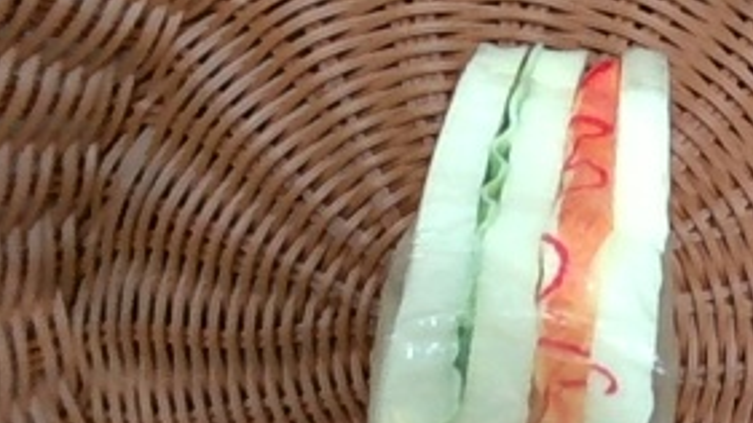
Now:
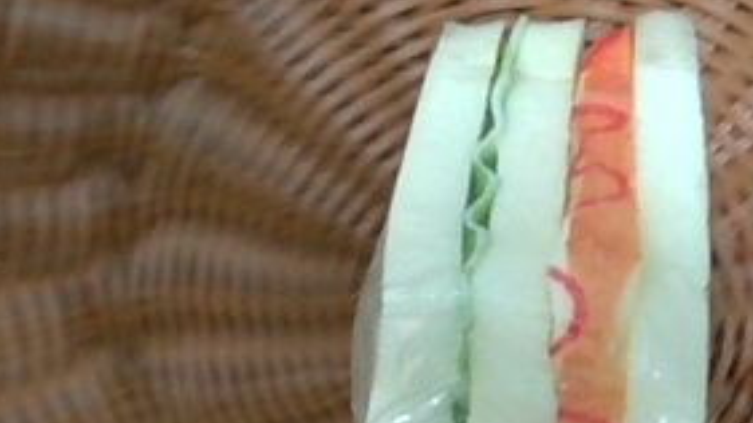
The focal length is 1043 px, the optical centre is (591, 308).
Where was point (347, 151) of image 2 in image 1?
[291, 196]
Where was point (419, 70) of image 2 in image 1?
[360, 121]
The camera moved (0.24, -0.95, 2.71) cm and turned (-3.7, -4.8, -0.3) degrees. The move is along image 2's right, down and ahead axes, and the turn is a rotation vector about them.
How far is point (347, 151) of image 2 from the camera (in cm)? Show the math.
Same point in image 1: (291, 196)
Lens distortion: small
Without the rotation = (291, 196) rotated by (3.7, 4.8, 0.3) degrees = (382, 129)
Shift in x = 382 - 347 = 35 px
Pixels from centre = 382 - 591 = -209 px
Depth = (focal length * move right - pixels from centre * move ahead) / shift = (1043 * 0.24 - (-209) * 2.71) / 35 = (250.32 - (-566.39)) / 35 = 816.71 / 35 = 23.3 cm
